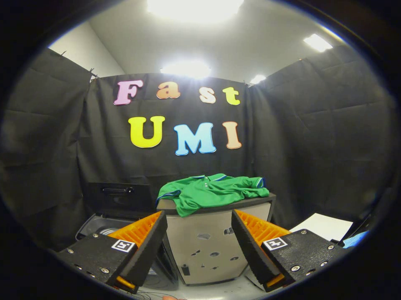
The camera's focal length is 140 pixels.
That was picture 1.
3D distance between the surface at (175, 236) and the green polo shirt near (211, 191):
21.5cm.
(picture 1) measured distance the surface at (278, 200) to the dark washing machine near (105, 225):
129.2cm.
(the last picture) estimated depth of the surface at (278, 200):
97.3cm.
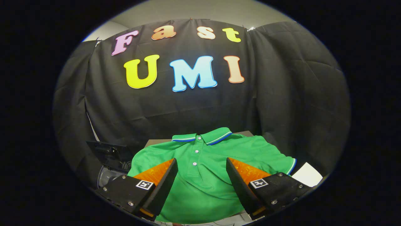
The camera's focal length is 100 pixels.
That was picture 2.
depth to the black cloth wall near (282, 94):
62.8cm.
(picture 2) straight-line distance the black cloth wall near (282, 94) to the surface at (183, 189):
90.9cm.
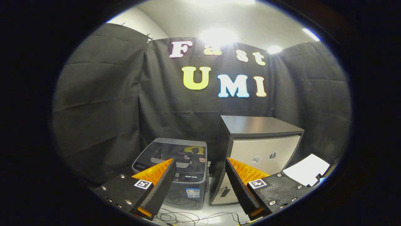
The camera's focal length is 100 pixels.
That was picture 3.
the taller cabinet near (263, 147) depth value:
33.5cm.
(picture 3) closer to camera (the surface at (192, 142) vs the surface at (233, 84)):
The surface at (192, 142).
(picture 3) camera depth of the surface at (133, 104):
82.4cm.
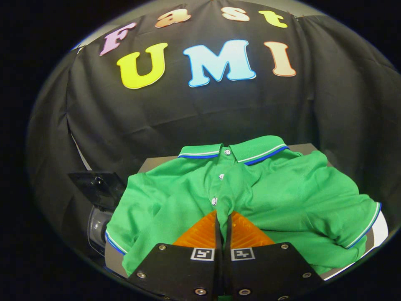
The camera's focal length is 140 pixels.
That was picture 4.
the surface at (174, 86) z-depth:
65.9cm.
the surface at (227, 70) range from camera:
58.8cm.
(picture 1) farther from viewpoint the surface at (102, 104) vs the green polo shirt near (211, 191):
The surface at (102, 104).
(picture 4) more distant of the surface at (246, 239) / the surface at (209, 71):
The surface at (209, 71).
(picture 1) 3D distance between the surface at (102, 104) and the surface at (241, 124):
136.6cm.
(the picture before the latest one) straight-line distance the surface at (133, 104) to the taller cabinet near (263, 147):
107.7cm.
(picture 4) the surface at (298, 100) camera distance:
62.8cm.
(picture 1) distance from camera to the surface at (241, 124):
132.7cm.
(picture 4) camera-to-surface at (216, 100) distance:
67.9cm.
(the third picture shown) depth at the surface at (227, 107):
110.4cm.
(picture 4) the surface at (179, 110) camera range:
71.9cm.
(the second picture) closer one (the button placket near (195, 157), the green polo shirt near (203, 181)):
The green polo shirt.
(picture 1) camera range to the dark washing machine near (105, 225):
48.4cm.
